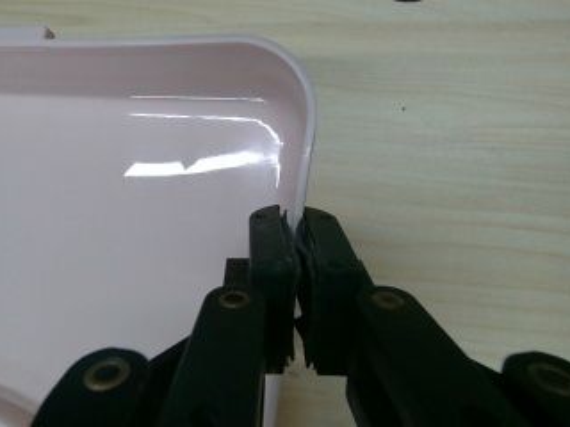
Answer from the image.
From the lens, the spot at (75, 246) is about 18.7 cm away.
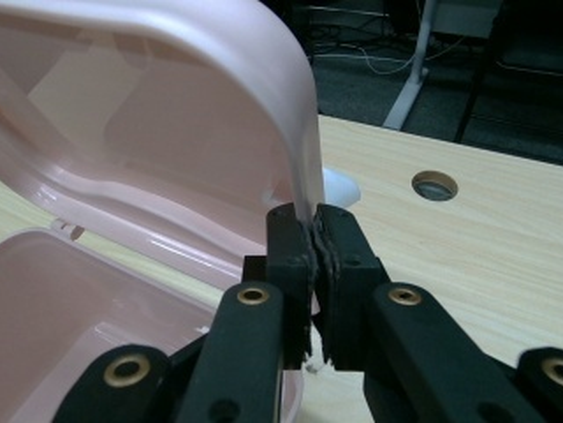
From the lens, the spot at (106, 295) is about 28.3 cm away.
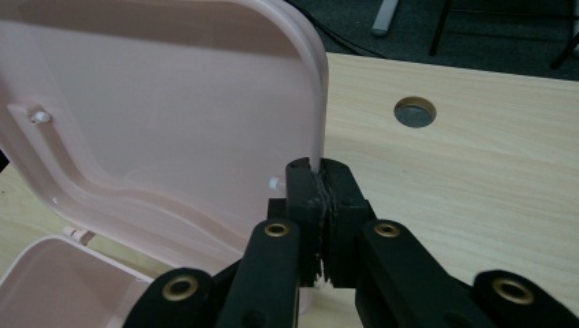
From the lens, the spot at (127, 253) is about 34.1 cm away.
